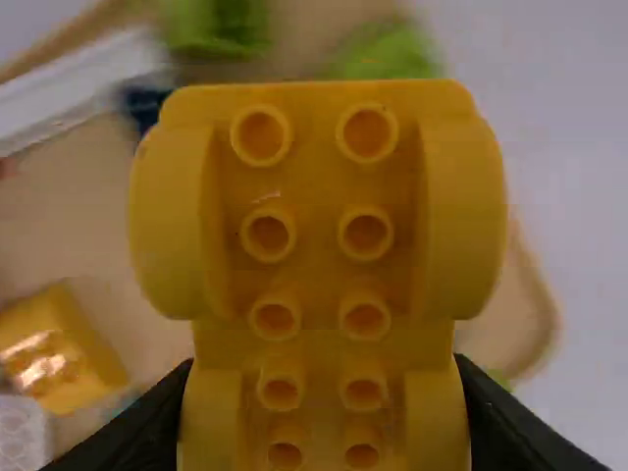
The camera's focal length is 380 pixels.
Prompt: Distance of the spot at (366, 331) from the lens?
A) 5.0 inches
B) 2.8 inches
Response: B) 2.8 inches

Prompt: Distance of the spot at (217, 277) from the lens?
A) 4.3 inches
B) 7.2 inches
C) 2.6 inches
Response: C) 2.6 inches

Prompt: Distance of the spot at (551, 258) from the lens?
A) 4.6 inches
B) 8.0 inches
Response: B) 8.0 inches

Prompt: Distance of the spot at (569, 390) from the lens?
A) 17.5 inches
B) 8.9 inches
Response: B) 8.9 inches

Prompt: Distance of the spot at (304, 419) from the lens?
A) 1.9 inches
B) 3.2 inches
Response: B) 3.2 inches

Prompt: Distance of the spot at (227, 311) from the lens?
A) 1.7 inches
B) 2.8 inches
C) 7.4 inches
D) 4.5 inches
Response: B) 2.8 inches

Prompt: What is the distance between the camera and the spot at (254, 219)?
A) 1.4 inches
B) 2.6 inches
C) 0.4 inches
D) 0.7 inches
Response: B) 2.6 inches

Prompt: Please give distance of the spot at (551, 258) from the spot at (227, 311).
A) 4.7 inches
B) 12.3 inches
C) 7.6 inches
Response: C) 7.6 inches

